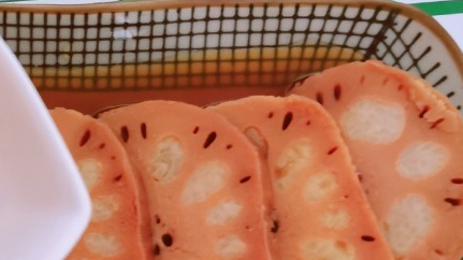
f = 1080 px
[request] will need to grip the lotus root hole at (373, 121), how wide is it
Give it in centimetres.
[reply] 1.1 cm, roughly.
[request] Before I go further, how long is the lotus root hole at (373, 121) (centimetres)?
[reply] It's about 1.6 cm long.
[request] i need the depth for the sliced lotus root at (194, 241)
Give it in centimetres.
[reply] Around 25.1 cm.
